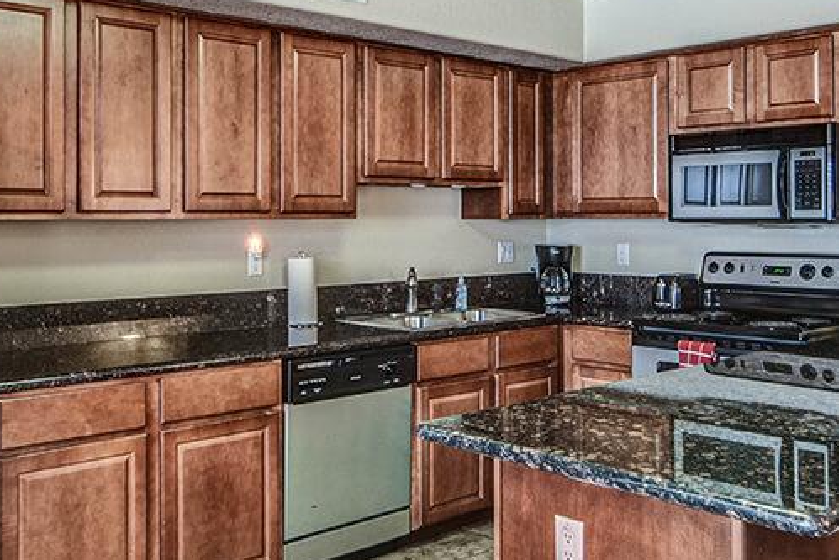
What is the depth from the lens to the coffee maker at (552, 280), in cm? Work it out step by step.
Edges: (554, 244), (554, 315)
Real span parallel to the image plane ≈ 39.2 cm
Span in the image = 315 − 244 = 71 px
Focal length ≈ 960 px
Depth = focal length × real span ÷ span in the image = 960 × 39.2 ÷ 71 = 530.0 cm
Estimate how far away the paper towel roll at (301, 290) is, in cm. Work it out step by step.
Edges: (299, 252), (302, 327)
Real span parallel to the image plane ≈ 31.7 cm
Span in the image = √((302 − 299)² + (327 − 252)²) = 75 px
Depth = focal length × real span ÷ span in the image = 960 × 31.7 ÷ 75 = 405.8 cm
